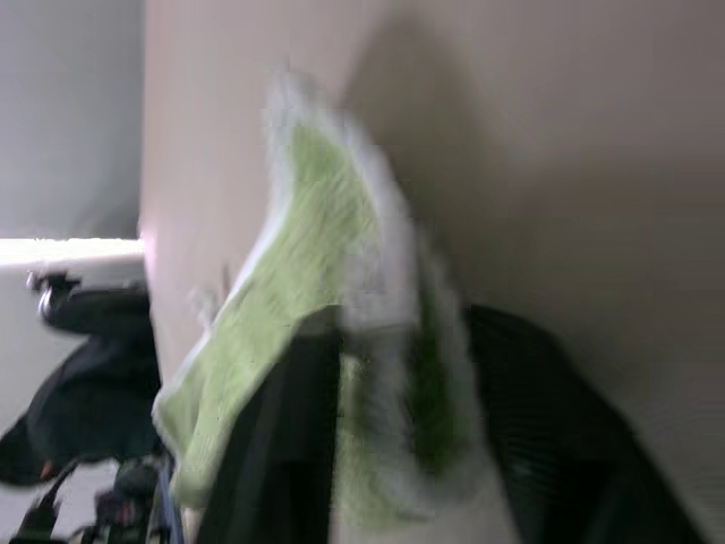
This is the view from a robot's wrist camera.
The image puts the surface at [462, 326] at a depth of 80 mm.
The image puts the surface at [450, 388] at a depth of 81 mm.
The image puts the surface at [718, 142] at a depth of 61 mm.
The image puts the surface at [688, 197] at a depth of 65 mm.
